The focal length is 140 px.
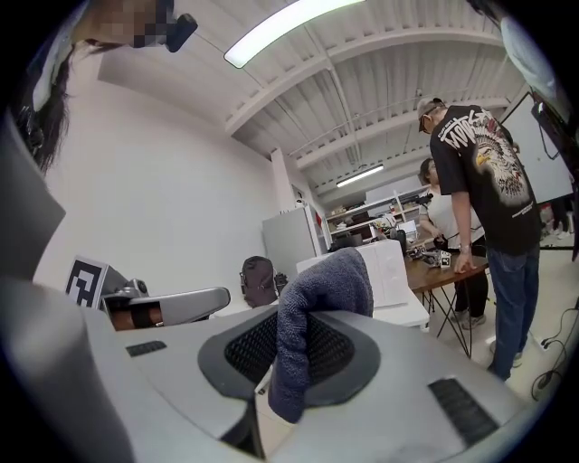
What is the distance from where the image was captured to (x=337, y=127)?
189.5cm

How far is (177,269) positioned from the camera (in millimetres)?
727

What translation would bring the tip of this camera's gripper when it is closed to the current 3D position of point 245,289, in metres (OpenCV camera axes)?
(-0.321, 0.350, 0.790)

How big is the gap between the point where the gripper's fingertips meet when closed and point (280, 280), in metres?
0.85

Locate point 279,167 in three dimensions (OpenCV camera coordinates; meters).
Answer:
(-0.216, -1.097, 2.155)

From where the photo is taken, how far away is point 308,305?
0.09 m

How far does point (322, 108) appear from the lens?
1537mm

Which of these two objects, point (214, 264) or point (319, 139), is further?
point (319, 139)

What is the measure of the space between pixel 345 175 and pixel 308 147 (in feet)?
5.83

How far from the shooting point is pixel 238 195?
1394 mm

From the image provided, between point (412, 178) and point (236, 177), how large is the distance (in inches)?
190.21

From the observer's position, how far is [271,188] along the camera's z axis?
2020mm

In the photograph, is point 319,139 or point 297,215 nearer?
point 297,215

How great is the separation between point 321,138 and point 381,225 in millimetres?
1808

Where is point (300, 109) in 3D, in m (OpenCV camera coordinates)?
(0.123, -1.725, 1.524)

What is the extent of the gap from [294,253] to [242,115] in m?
1.71

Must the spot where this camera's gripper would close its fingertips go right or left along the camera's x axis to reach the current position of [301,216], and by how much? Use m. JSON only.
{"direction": "right", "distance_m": 0.100}

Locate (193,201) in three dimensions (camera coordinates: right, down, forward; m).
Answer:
(-0.795, -0.256, 0.944)

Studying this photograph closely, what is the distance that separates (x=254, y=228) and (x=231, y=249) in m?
0.40

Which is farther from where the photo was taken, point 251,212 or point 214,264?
point 251,212

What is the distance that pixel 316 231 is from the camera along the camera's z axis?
1.25 meters

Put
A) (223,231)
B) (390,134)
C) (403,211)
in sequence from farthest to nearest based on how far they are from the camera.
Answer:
(403,211) → (390,134) → (223,231)

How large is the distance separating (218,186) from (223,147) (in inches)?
23.18

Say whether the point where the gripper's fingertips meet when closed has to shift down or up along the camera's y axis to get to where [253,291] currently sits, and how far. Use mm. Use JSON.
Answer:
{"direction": "down", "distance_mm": 355}

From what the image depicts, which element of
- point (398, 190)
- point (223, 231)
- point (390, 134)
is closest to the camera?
point (223, 231)

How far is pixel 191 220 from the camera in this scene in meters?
0.90

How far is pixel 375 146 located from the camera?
250.7cm
